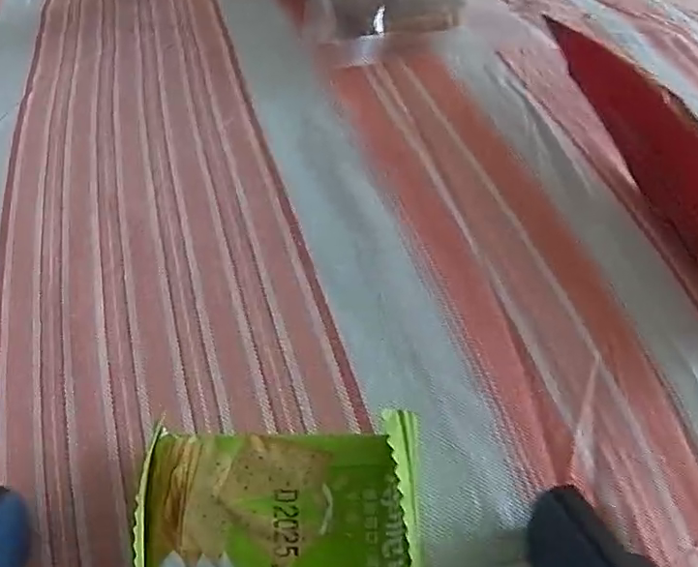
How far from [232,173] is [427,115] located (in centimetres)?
7.3

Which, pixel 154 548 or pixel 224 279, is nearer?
pixel 154 548

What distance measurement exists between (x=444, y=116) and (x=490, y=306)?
0.083 metres

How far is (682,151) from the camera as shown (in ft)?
0.539

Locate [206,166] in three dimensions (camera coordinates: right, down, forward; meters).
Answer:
(-0.043, -0.036, 0.175)

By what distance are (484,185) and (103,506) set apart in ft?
0.457

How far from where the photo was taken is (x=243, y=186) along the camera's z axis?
6.73 inches

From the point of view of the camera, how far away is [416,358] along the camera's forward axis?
0.138m

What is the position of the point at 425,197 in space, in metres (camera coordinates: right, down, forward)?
(0.023, -0.025, 0.174)

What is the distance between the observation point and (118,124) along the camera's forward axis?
0.613ft

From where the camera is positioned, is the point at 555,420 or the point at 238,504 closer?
the point at 238,504

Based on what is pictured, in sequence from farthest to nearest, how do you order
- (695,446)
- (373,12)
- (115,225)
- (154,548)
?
(373,12) → (115,225) → (695,446) → (154,548)

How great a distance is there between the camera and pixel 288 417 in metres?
0.126

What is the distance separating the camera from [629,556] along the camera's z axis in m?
0.082

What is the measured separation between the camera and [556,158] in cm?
19.4

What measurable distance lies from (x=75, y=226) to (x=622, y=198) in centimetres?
17.2

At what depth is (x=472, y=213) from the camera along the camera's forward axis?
172mm

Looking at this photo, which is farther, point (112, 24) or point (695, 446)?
point (112, 24)

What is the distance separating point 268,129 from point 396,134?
0.042 m

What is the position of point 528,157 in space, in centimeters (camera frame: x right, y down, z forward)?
(6.1, -4.3, 19.2)

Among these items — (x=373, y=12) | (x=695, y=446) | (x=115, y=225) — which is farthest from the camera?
(x=373, y=12)

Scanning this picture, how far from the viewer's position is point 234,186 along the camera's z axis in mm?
171

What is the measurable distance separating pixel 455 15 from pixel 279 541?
0.209 m
